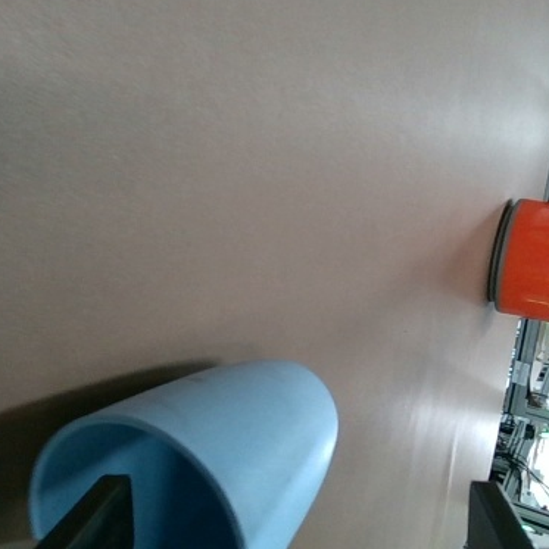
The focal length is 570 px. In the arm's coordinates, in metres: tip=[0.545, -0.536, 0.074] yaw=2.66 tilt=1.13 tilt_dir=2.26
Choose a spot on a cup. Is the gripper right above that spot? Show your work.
Cup: at (261, 437)
Spot straight below the gripper: (266, 498)
Gap right in the picture ~ 0.014 m
Gap up in the picture ~ 0.008 m
Picture right, in the arm's axes = (cos(yaw), sin(yaw)) = (cos(2.66), sin(2.66)) = (-0.886, 0.463)
Picture up, in the arm's axes = (-sin(yaw), cos(yaw)) = (-0.463, -0.886)
Move = gap right * picture right + gap up * picture up = 0.014 * (-0.886, 0.463) + 0.008 * (-0.463, -0.886) = (-0.016, -0.001) m
New position = tip + move = (0.545, -0.536) + (-0.016, -0.001) = (0.529, -0.537) m
Length of the move = sqrt((-0.016)**2 + (-0.001)**2) = 0.016 m
Lined up (within 0.02 m)? 0.016 < 0.02, so yes
